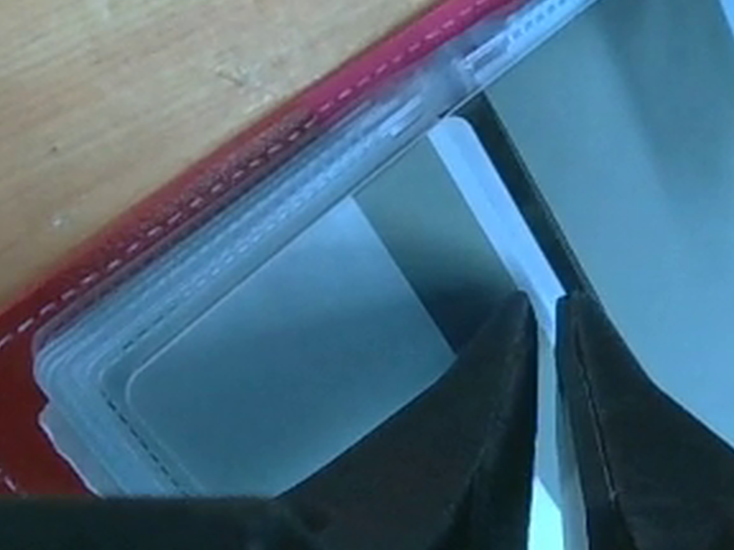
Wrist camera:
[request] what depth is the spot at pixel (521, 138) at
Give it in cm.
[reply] Somewhere near 14.8 cm.
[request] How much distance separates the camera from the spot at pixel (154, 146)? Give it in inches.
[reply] The spot at pixel (154, 146) sits about 5.5 in away.
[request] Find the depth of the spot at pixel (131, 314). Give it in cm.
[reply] About 13.2 cm.
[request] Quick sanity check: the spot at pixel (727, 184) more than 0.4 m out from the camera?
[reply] no
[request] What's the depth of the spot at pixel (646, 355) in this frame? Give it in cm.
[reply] The camera is 16.4 cm from the spot at pixel (646, 355).
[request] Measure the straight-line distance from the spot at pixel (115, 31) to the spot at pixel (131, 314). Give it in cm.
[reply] Close to 3.4 cm.
